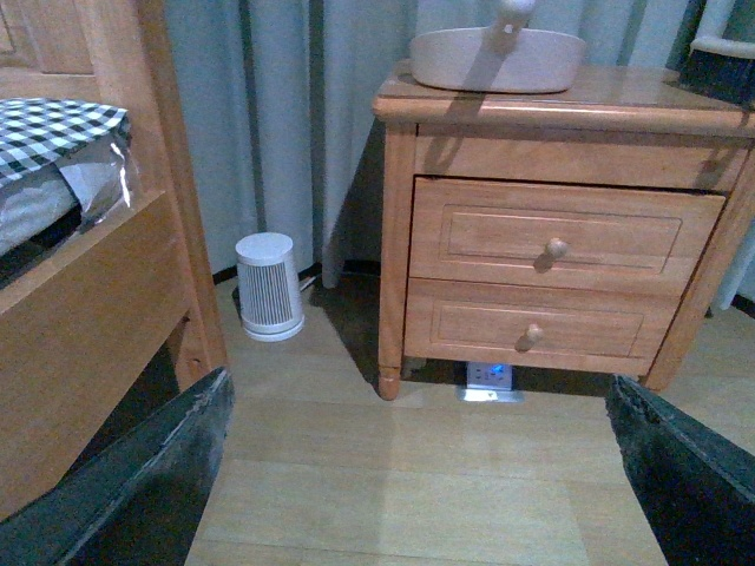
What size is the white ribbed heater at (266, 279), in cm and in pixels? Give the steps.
Real span ≈ 21.0 cm
Endpoints: (260, 234), (276, 340)
Span in pixels = √((276 − 260)² + (340 − 234)²) = 107 px
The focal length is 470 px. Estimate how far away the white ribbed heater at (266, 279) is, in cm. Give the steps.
Depth = focal length × real span / span in pixels = 470 × 21.0 / 107 = 92.2 cm
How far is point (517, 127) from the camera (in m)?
0.552
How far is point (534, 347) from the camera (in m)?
0.715
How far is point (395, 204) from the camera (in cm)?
61.0
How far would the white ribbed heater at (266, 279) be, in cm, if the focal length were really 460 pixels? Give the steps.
Depth = focal length × real span / span in pixels = 460 × 21.0 / 107 = 90.3 cm
